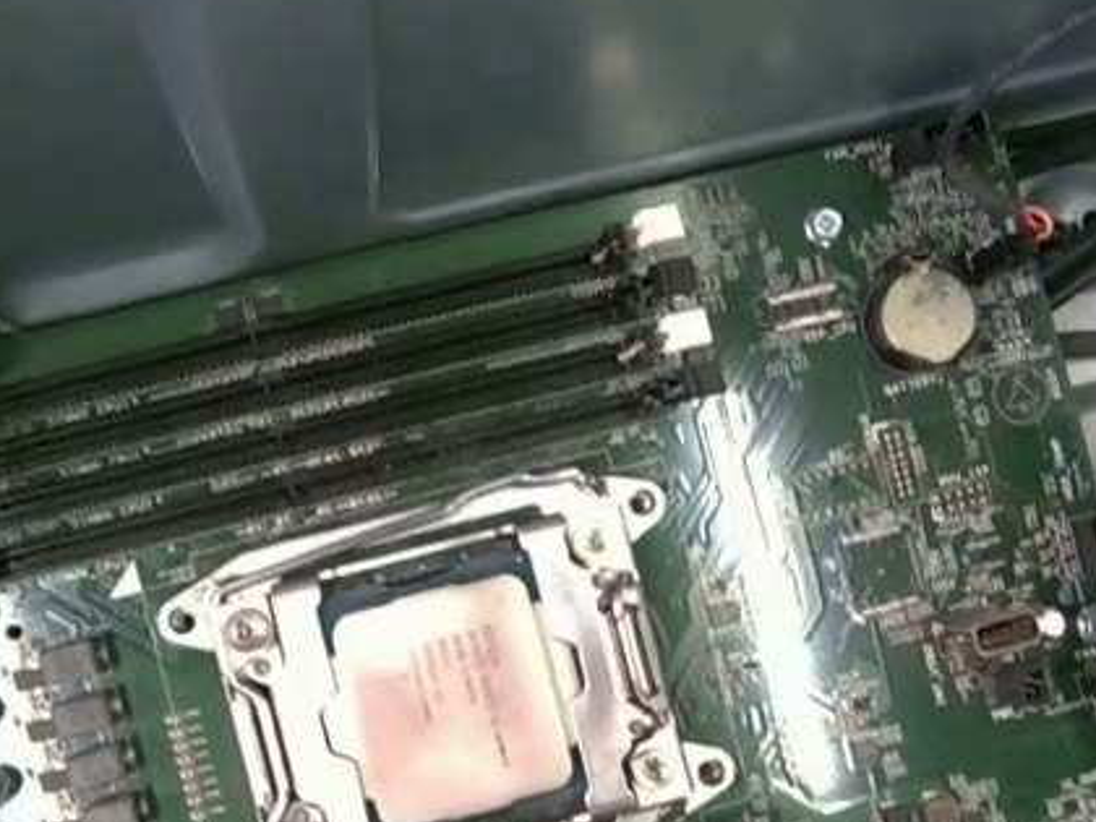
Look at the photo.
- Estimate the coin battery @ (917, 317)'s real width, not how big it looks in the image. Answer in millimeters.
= 23
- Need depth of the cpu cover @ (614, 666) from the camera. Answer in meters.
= 0.203
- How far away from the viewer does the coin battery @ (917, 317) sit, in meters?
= 0.209
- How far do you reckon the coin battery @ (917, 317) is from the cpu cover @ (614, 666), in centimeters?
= 9.4
